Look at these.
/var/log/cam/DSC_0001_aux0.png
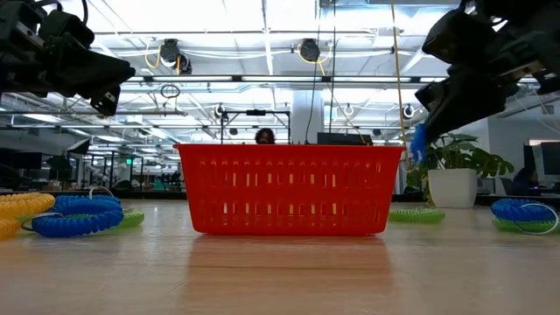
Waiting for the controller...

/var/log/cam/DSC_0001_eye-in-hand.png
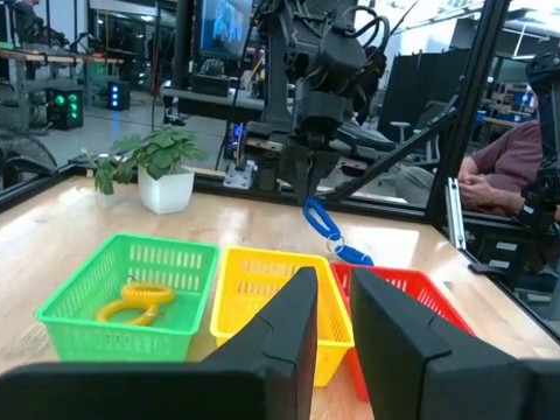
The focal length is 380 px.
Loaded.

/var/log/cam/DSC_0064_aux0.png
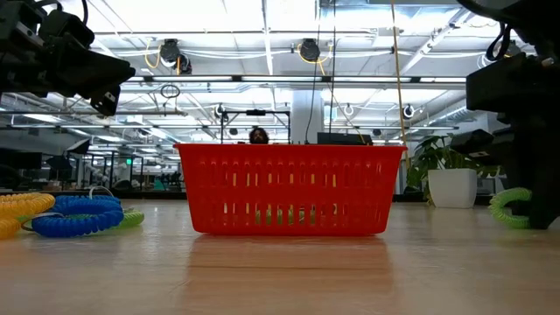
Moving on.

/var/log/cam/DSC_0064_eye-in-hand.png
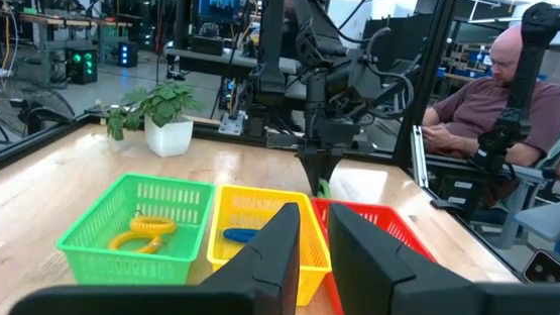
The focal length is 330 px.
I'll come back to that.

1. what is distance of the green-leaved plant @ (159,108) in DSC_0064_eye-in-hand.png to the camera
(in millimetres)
Looks like 544 millimetres.
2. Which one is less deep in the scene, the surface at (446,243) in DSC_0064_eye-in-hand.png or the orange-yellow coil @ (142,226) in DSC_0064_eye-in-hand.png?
That would be the orange-yellow coil @ (142,226) in DSC_0064_eye-in-hand.png.
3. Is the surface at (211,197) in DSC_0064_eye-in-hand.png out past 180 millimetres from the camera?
Yes.
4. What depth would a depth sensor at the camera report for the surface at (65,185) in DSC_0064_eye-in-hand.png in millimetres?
Maybe 453 millimetres.
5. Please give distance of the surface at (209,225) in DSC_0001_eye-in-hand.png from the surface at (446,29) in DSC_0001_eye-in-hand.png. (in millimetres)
3582 millimetres
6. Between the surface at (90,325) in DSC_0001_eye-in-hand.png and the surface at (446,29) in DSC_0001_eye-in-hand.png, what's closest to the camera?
The surface at (90,325) in DSC_0001_eye-in-hand.png is the nearer one.
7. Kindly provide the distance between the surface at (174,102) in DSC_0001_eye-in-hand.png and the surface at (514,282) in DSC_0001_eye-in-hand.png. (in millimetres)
That's roughly 1043 millimetres.
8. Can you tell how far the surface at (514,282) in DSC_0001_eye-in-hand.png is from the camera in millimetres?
It's 832 millimetres away.
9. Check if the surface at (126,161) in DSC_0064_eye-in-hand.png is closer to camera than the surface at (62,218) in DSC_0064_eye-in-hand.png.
No.
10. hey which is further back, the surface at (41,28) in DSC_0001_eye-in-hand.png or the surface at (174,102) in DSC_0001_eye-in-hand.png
Farther: the surface at (41,28) in DSC_0001_eye-in-hand.png
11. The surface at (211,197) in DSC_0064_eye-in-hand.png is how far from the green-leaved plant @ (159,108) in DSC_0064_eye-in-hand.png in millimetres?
That's roughly 228 millimetres.
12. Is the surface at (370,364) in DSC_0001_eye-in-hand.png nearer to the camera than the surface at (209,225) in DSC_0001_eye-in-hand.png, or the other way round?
It looks like the surface at (370,364) in DSC_0001_eye-in-hand.png is nearer.
